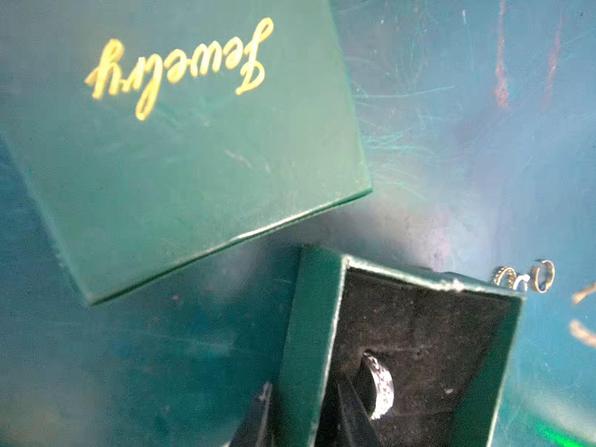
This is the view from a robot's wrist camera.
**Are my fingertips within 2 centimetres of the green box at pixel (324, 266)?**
no

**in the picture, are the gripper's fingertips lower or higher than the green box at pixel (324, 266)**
lower

